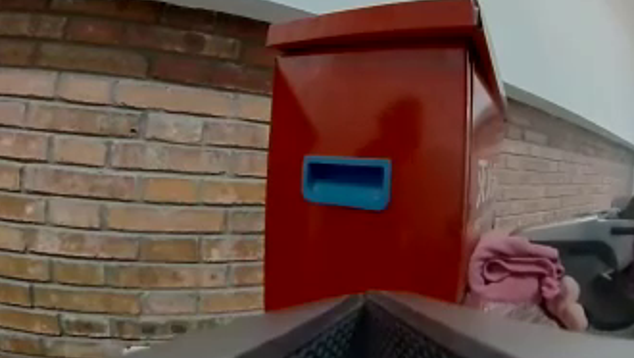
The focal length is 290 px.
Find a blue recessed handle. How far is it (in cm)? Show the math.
Location: (358, 183)
Opposite edges: (345, 207), (348, 159)
Size in the image = sqrt((348 - 345)^2 + (207 - 159)^2) = 48 px
Physical size: about 3.7 cm
Distance = focal length * physical size / size in the image = 290 * 3.7 / 48 = 22.4 cm
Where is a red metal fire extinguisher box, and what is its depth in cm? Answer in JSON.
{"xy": [389, 104], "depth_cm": 20.7}
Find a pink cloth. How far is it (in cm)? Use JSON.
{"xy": [508, 270], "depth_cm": 20.4}
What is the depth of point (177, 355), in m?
0.060
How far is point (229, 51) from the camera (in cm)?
55.6
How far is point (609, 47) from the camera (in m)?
1.399
